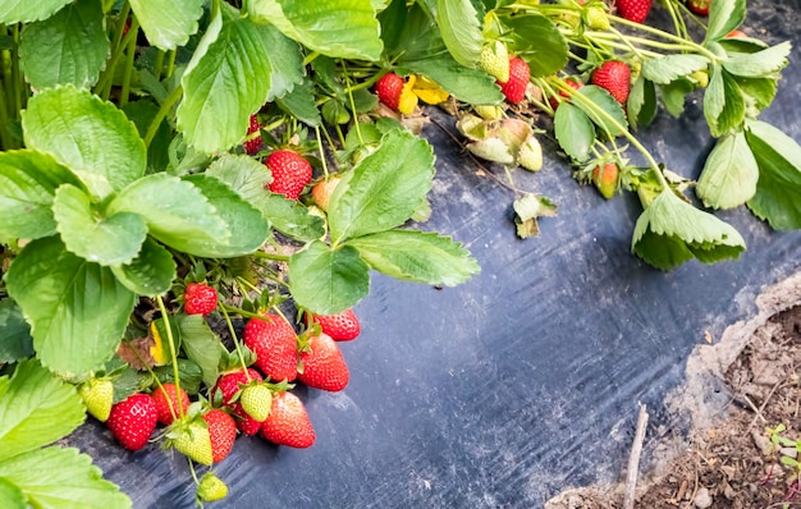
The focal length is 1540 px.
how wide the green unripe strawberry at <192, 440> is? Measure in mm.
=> 21 millimeters
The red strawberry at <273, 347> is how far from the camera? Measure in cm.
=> 92.1 centimeters
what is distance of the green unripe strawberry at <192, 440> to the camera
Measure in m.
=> 0.864 meters
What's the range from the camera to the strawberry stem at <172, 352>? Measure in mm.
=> 876 millimeters
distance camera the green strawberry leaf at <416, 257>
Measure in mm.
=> 822 millimeters
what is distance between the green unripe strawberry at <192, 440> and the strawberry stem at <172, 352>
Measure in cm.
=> 5.2 centimeters
